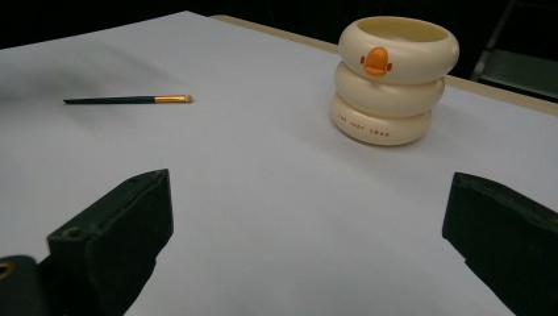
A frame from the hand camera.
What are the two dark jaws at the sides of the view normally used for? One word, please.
Gripping

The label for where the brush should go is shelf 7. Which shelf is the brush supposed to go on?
The brush should go on shelf 7.

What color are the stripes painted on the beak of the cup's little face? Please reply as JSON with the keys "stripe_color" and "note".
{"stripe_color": null, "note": "The beak has no painted stripes; it is plain orange."}

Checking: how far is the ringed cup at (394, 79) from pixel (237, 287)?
~19.6 cm

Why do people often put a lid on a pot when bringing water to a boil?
To trap heat

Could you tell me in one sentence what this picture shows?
A cream ringed cup with an orange-beaked face and a thin dark-handled brush sit on a white surface, with dark gripper jaws at the left and right edges.

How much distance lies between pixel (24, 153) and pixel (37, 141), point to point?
~1.9 cm

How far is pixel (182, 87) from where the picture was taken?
~37.4 cm

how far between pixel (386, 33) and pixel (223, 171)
~21.4 cm

